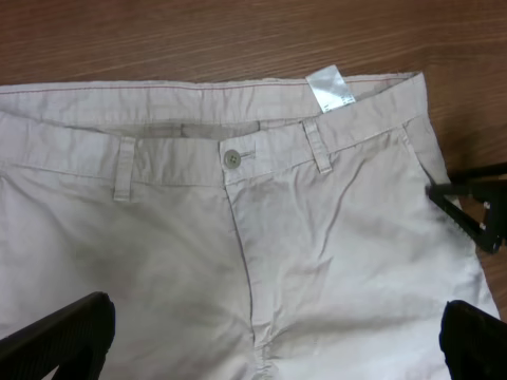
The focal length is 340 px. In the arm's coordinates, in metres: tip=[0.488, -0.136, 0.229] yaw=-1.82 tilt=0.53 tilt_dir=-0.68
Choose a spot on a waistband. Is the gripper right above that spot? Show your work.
Waistband: at (59, 127)
Spot straight below the gripper: (219, 232)
Error right in the image ≈ -0.137 m
Error up in the image ≈ 0.091 m
Image right, in the arm's axes = (cos(yaw), sin(yaw)) = (cos(-1.82), sin(-1.82)) = (-0.247, -0.969)
Image up, in the arm's axes = (-sin(yaw), cos(yaw)) = (0.969, -0.247)
Move = error right × image right + error up × image up = -0.137 × (-0.247, -0.969) + 0.091 × (0.969, -0.247) = (0.122, 0.110) m
Goal = tip + move = (0.488, -0.136) + (0.122, 0.110) = (0.610, -0.026) m
Length of the move = √(0.122² + 0.110²) = 0.164 m
Lined up (within 0.02 m)? 0.164 ≥ 0.02, so no
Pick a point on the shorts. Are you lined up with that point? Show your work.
Shorts: at (219, 204)
Spot straight below the gripper: (219, 232)
Error right in the image ≈ -0.001 m
Error up in the image ≈ 0.027 m
Image right, in the arm's axes = (cos(yaw), sin(yaw)) = (cos(-1.82), sin(-1.82)) = (-0.247, -0.969)
Image up, in the arm's axes = (-sin(yaw), cos(yaw)) = (0.969, -0.247)
Move = error right × image right + error up × image up = -0.001 × (-0.247, -0.969) + 0.027 × (0.969, -0.247) = (0.026, -0.006) m
Goal = tip + move = (0.488, -0.136) + (0.026, -0.006) = (0.514, -0.142) m
Length of the move = √(0.026² + (-0.006)²) = 0.027 m
Lined up (within 0.02 m)? 0.027 ≥ 0.02, so no
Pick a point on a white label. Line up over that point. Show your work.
White label: at (334, 95)
Spot straight below the gripper: (219, 232)
Error right in the image ≈ 0.113 m
Error up in the image ≈ 0.137 m
Image right, in the arm's axes = (cos(yaw), sin(yaw)) = (cos(-1.82), sin(-1.82)) = (-0.247, -0.969)
Image up, in the arm's axes = (-sin(yaw), cos(yaw)) = (0.969, -0.247)
Move = error right × image right + error up × image up = 0.113 × (-0.247, -0.969) + 0.137 × (0.969, -0.247) = (0.105, -0.143) m
Goal = tip + move = (0.488, -0.136) + (0.105, -0.143) = (0.593, -0.279) m
Length of the move = √(0.105² + (-0.143)²) = 0.177 m
Lined up before the move (within 0.02 m)? 0.177 ≥ 0.02, so no
